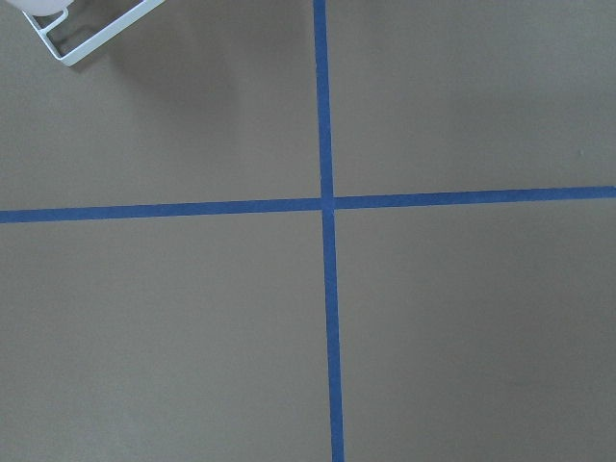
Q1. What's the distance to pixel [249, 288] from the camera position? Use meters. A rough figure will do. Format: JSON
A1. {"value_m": 0.36}

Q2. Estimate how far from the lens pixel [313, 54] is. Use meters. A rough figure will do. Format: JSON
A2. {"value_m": 0.36}

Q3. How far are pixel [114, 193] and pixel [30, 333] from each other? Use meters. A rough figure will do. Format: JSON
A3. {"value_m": 0.13}

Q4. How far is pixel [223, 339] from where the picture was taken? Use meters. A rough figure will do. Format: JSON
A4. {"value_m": 0.36}

